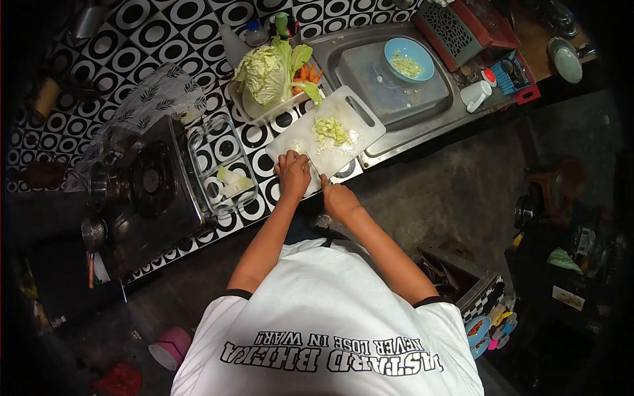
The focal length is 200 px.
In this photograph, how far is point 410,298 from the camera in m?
0.311

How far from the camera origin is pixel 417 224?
1.418m

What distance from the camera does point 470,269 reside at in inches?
31.50

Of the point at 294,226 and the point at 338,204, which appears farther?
the point at 294,226

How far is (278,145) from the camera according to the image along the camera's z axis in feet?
1.914

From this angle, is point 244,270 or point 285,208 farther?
point 285,208

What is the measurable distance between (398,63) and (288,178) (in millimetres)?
516

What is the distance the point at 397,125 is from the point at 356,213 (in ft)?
1.237

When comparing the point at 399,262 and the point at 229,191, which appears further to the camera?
the point at 229,191

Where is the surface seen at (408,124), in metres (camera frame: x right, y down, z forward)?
(0.302, -0.250, 0.600)

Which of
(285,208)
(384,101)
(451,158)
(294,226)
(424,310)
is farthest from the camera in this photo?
(451,158)

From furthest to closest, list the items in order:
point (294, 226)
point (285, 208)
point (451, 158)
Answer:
point (451, 158), point (294, 226), point (285, 208)

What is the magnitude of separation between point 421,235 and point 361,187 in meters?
0.624

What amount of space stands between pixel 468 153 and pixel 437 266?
1.018 meters

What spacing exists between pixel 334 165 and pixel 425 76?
0.446 meters

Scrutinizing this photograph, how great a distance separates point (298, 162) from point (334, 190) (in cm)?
13.2

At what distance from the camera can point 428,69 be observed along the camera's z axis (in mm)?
517

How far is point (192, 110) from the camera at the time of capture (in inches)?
22.49

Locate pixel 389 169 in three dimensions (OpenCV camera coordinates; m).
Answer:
(0.509, -0.211, 1.389)

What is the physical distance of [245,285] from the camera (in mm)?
321

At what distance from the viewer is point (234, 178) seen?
0.576 metres

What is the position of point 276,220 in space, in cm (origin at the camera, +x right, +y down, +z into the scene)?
(-9.1, 4.9, 44.4)

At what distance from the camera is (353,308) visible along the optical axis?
0.278 m
